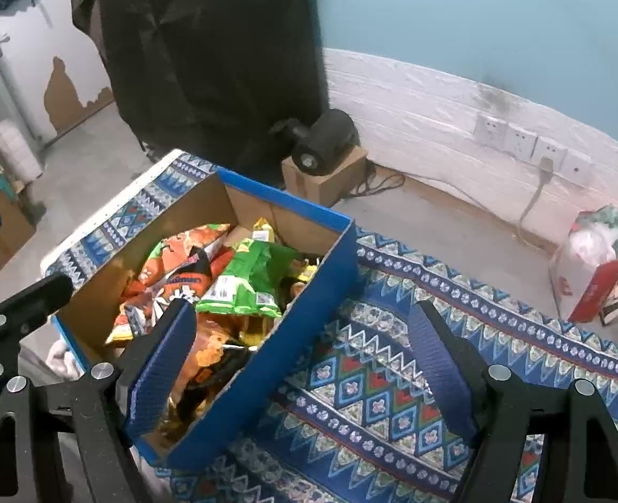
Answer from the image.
How far into the scene is pixel column 529, row 50, counting from the camera? A rough figure will do. Reply in plain English.
Around 495 mm.
Estimate the camera's range to pixel column 516, row 25. A rough figure will do. Reply in plain English.
The camera is 473 mm from pixel column 516, row 25.
Please report the distance between the lens and pixel column 466, row 261. A rough figure will do. Reply in plain English.
Its depth is about 845 mm.
